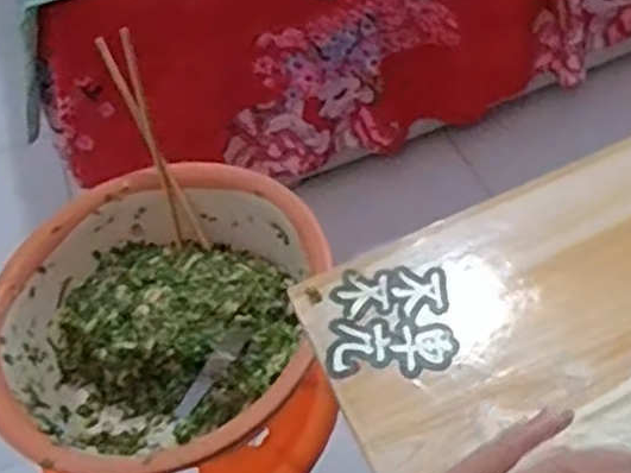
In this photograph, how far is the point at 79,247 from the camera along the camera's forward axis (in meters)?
0.766

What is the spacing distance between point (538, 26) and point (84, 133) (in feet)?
2.230

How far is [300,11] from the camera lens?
1.026 meters

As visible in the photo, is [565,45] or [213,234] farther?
[565,45]

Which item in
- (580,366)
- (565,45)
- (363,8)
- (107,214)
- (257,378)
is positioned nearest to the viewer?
(580,366)

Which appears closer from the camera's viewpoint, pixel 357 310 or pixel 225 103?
pixel 357 310

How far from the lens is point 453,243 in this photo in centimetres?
51.7

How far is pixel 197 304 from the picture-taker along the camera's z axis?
0.726 meters

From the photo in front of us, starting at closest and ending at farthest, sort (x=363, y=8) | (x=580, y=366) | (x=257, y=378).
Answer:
(x=580, y=366) → (x=257, y=378) → (x=363, y=8)

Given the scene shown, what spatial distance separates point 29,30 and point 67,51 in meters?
0.045

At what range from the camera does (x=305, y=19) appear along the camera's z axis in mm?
1036

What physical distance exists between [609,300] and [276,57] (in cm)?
68.9

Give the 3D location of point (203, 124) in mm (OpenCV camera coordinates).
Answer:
(-149, -151, 1092)

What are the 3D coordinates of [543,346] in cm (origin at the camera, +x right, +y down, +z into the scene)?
(13.1, 6.3, 45.7)

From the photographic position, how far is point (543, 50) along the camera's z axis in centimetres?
122.9

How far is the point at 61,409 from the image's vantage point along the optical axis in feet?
2.363

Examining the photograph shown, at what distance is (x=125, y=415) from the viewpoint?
74.1 centimetres

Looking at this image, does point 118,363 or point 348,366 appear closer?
point 348,366

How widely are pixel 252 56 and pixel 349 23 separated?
137 millimetres

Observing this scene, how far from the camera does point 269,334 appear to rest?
71.0 cm

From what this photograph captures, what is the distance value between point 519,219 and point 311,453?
298 mm

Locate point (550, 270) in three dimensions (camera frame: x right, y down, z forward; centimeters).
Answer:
(14.6, 2.1, 49.3)

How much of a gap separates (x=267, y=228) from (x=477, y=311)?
31.2 cm
